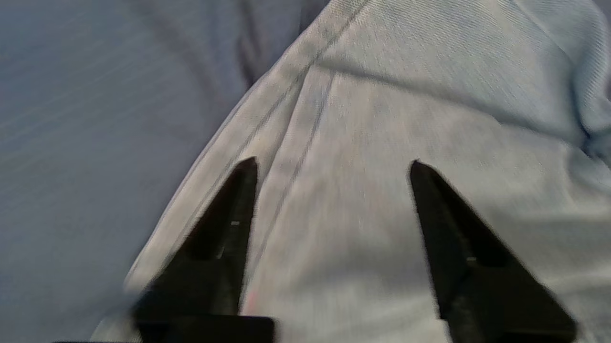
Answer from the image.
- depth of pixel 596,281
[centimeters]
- ~20.0 cm
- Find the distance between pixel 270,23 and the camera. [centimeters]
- ~17.6 cm
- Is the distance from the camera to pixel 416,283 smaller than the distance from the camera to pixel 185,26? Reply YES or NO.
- NO
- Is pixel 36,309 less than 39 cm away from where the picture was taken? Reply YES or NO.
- YES
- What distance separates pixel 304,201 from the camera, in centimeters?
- ~19.8 cm
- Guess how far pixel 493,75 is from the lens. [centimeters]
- ~19.5 cm
